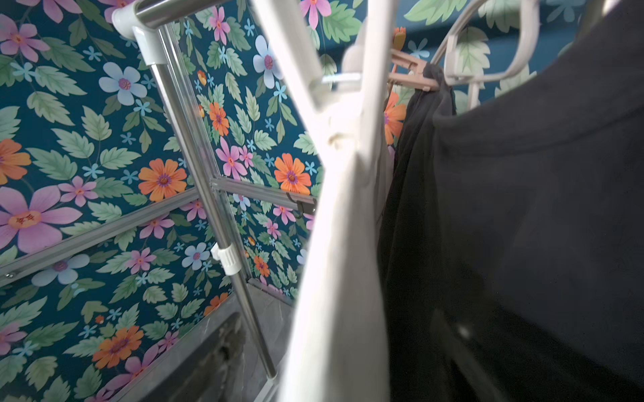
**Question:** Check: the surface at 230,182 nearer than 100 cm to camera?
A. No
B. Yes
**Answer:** B

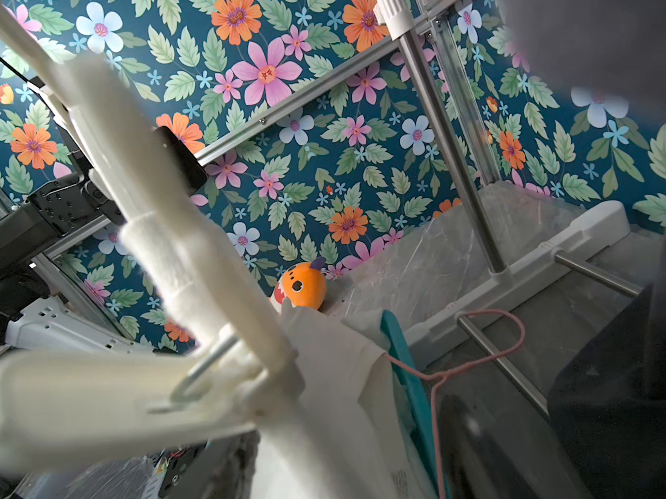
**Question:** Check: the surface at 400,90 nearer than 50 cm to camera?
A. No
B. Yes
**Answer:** A

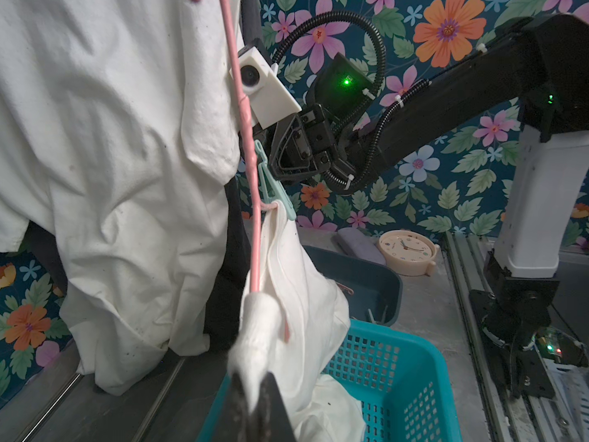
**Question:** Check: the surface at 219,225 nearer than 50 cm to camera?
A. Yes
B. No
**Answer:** A

